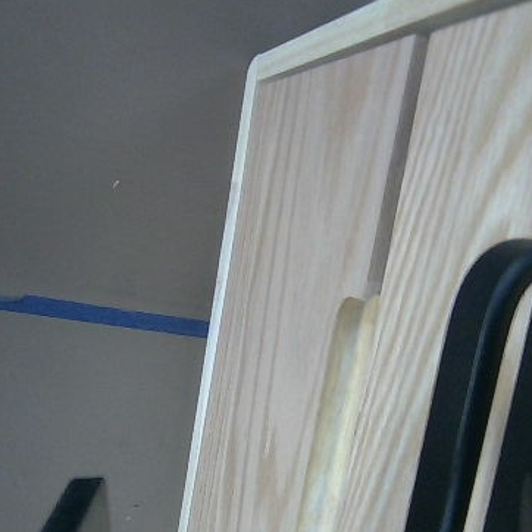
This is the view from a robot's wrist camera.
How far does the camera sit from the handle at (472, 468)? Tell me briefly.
The handle at (472, 468) sits about 14.4 cm away.

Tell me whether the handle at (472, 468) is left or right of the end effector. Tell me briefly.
Easy: right.

